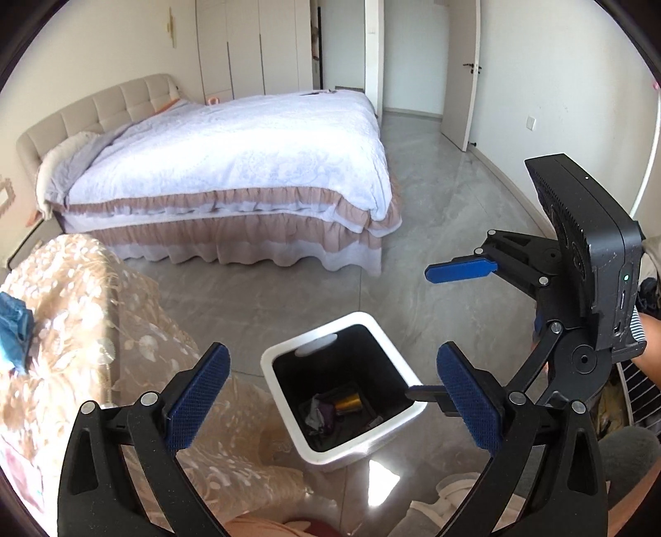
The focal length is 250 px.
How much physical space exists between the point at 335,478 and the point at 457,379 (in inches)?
22.22

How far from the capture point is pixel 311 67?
219.9 cm

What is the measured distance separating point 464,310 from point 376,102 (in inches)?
106.63

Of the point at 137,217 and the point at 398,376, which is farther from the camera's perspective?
the point at 137,217

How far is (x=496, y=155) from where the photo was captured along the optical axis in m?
1.667

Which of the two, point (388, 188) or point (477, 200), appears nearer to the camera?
point (388, 188)

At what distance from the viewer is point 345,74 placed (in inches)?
117.55

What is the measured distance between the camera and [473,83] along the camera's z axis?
1.580m

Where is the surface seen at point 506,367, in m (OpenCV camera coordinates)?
(0.538, 0.280, 0.614)

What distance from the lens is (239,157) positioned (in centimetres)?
62.2

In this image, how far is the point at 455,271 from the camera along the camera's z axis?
7.23 inches

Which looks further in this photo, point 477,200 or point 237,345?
point 477,200

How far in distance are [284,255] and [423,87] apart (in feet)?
12.580

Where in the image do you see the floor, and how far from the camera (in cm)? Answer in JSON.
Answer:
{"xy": [434, 231], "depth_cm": 108.7}

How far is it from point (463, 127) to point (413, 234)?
185.4cm

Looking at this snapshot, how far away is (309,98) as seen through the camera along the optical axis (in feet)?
3.876

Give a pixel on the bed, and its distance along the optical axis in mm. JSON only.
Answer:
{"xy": [231, 165], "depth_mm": 635}

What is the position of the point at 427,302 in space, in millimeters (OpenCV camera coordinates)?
(320, 86, 810)

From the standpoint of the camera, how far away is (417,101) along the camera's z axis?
3118 mm
